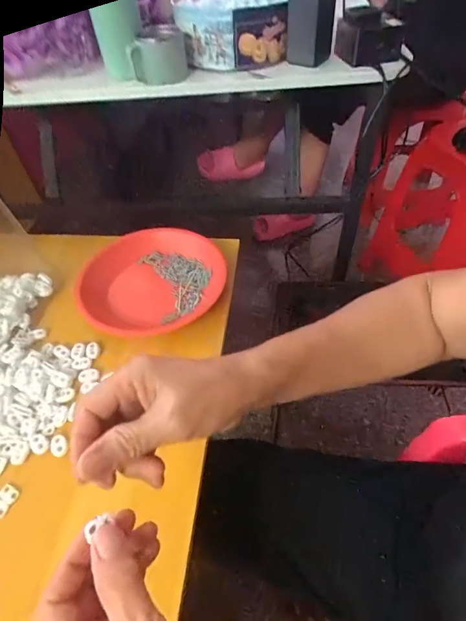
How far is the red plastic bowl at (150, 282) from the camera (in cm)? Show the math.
Edges: (77, 283), (226, 283)
Real size ~ 20.3 cm
Size in pixels = 226 - 77 = 149 px
Focal length ~ 380 px
Distance = focal length * real size / size in pixels = 380 * 20.3 / 149 = 51.8 cm
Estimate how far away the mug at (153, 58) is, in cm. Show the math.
Edges: (127, 53), (186, 53)
Real size ~ 9.1 cm
Size in pixels = 186 - 127 = 59 px
Distance = focal length * real size / size in pixels = 380 * 9.1 / 59 = 58.6 cm
